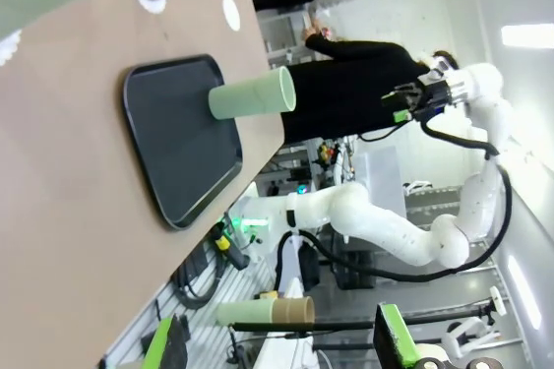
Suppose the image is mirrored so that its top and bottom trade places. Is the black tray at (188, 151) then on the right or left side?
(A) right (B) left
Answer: (B) left
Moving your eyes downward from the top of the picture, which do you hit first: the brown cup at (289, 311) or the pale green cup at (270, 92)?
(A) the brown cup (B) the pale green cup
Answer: (B) the pale green cup
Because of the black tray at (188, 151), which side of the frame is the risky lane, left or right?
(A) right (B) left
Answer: (B) left
